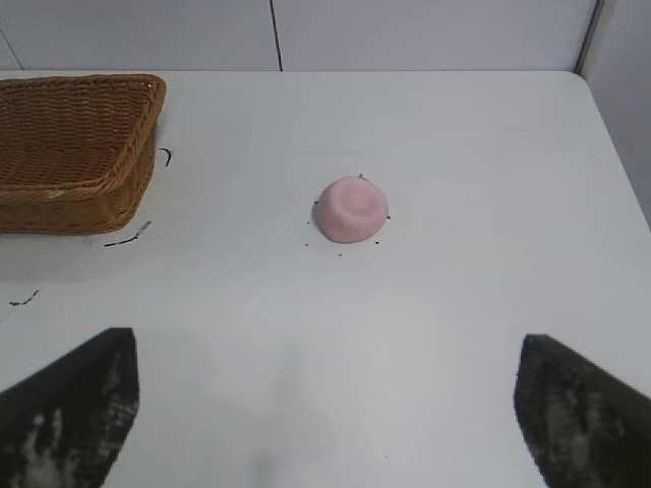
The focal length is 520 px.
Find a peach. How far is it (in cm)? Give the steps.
Position in the image: (351, 210)
Opposite edges: (325, 236), (376, 185)
Apparent size = √((376 - 325)² + (236 - 185)²) = 72 px
Actual size ≈ 6.7 cm
Distance from the camera = focal length · actual size / apparent size = 520 · 6.7 / 72 = 48.4 cm
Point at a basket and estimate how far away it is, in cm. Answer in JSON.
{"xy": [72, 147], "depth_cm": 59.5}
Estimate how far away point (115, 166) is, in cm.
45.8
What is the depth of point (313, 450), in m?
0.354
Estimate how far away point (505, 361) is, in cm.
39.4
